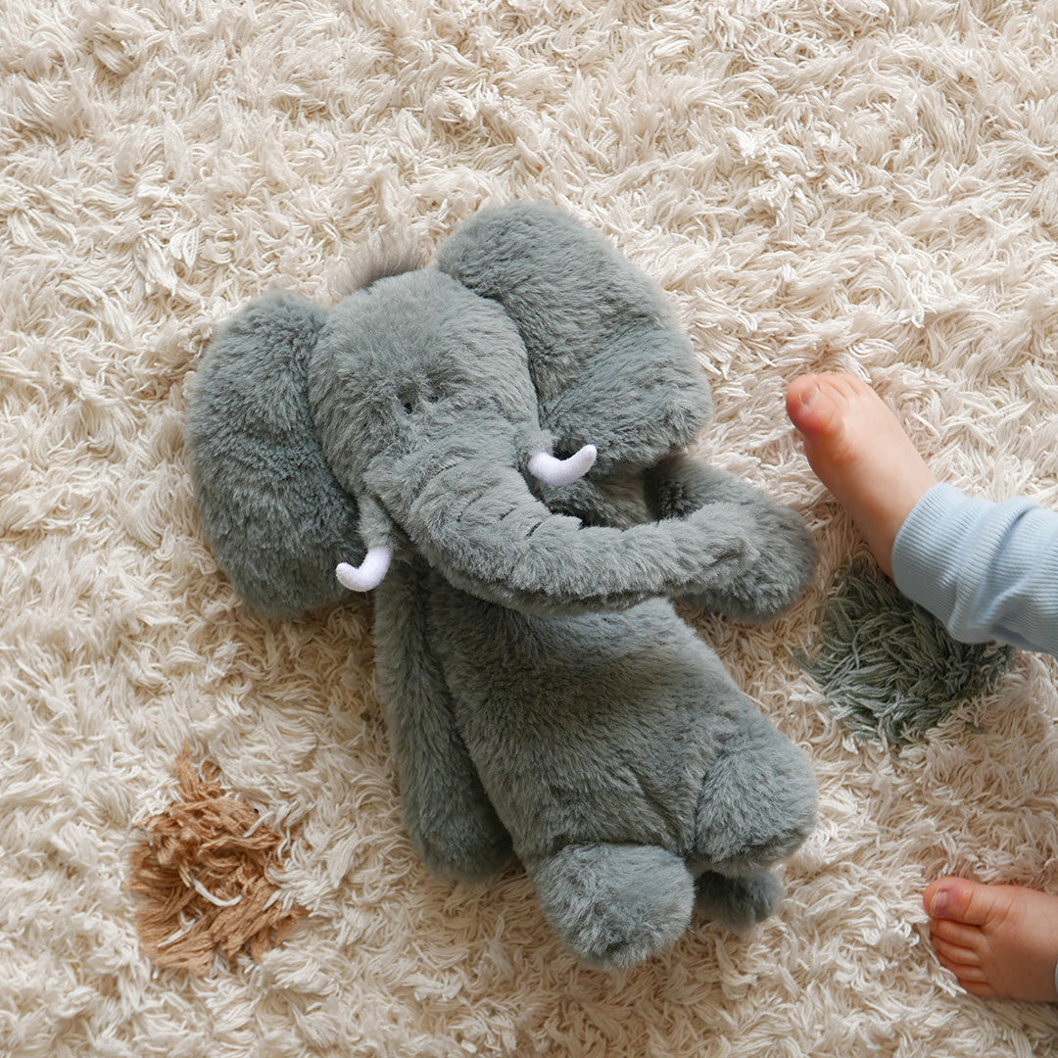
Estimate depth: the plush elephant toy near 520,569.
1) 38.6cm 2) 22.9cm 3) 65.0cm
3)
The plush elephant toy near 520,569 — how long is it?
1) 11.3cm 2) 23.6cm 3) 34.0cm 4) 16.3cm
3)
